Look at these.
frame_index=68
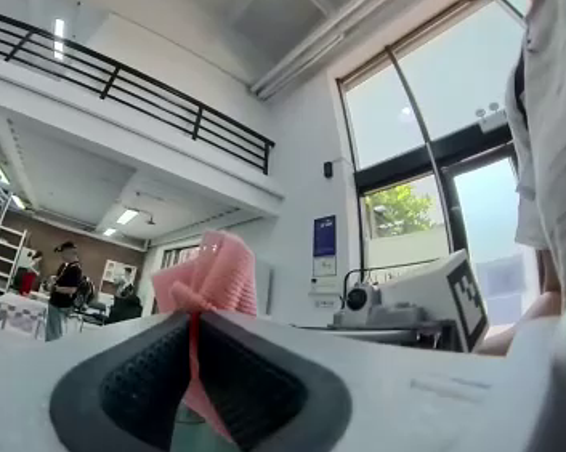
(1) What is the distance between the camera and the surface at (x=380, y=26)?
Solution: approx. 293 cm
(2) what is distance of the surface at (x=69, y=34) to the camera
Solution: approx. 308 cm
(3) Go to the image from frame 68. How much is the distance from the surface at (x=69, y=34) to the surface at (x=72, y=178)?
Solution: approx. 402 cm
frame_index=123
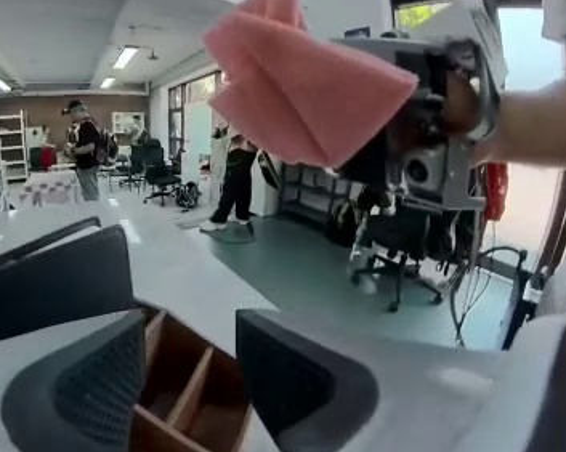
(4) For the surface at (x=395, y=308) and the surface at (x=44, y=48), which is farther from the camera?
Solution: the surface at (x=44, y=48)
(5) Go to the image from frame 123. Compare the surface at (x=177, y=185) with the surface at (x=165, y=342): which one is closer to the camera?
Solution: the surface at (x=165, y=342)
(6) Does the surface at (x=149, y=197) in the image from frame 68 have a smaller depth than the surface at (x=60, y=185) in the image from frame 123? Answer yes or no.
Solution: no
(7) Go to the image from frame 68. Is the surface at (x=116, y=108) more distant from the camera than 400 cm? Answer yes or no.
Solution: no
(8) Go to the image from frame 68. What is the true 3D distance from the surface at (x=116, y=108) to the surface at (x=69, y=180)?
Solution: approx. 234 cm
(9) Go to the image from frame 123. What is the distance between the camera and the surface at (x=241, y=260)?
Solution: approx. 206 cm
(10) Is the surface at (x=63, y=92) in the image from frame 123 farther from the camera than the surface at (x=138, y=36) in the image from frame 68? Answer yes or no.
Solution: yes
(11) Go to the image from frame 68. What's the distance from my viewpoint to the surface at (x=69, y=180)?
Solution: approx. 309 cm
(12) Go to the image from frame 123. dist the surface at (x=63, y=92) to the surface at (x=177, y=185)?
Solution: approx. 375 cm
